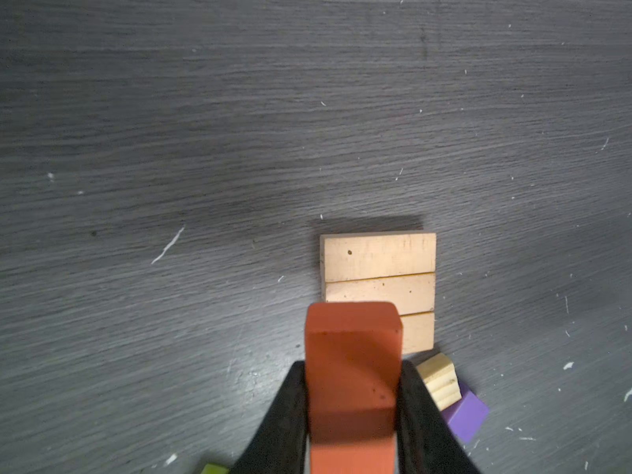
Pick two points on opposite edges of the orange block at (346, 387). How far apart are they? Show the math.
Real size ≈ 2.7 cm
Edge pixels: (307, 387), (397, 387)
Size in the image = 397 - 307 = 90 px
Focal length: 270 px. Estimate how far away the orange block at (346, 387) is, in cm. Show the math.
Depth = focal length × real size / size in the image = 270 × 2.7 / 90 = 8.1 cm
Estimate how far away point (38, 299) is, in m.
0.128
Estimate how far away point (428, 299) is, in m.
0.178
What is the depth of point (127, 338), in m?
0.140
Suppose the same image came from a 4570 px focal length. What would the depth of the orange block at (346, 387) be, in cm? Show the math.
Depth = focal length × real size / size in the image = 4570 × 2.7 / 90 = 137.1 cm
